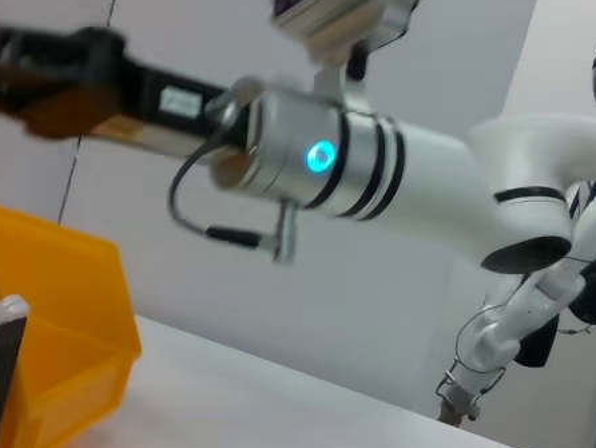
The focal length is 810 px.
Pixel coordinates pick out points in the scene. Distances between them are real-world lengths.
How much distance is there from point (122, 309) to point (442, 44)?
41.9cm

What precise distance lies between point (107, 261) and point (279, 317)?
1.102ft

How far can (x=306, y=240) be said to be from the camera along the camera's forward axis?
798 mm

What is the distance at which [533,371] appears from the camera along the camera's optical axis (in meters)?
2.274

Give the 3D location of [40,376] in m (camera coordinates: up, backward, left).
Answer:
(-0.092, -0.487, 0.155)

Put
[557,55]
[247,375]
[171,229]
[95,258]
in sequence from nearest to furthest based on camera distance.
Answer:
[95,258]
[247,375]
[171,229]
[557,55]

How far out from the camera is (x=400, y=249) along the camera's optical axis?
0.783 m

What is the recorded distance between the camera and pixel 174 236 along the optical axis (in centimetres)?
82.4

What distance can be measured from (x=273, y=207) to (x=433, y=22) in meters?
0.231

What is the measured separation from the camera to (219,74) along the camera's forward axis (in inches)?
31.69

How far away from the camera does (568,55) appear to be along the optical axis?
2327mm

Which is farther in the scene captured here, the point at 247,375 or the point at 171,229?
the point at 171,229

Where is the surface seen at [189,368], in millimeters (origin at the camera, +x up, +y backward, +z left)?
(-124, -694, 93)

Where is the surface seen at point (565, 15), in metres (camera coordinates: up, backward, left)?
(0.582, -2.321, -0.744)

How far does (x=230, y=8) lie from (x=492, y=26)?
249mm

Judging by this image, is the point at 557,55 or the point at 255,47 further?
the point at 557,55

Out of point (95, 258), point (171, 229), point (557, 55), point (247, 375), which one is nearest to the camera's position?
point (95, 258)

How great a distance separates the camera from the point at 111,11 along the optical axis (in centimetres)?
82.3

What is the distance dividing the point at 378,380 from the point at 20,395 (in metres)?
0.486

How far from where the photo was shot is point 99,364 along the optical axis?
45.3 cm

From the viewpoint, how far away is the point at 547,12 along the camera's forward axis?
91.86 inches

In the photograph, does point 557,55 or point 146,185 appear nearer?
point 146,185

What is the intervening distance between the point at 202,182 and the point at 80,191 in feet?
0.437
